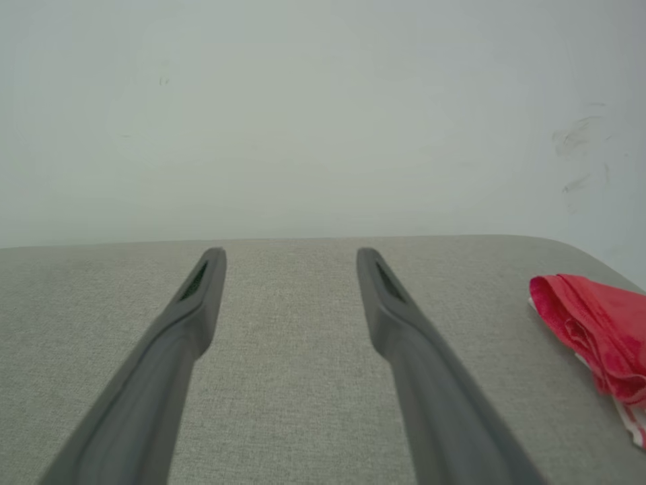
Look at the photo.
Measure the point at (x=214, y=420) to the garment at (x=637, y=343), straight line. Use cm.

30.2 centimetres

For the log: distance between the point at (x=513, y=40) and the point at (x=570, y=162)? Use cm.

24.2 centimetres

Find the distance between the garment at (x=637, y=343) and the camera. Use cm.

24.5 centimetres

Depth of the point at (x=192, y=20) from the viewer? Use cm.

53.6 centimetres

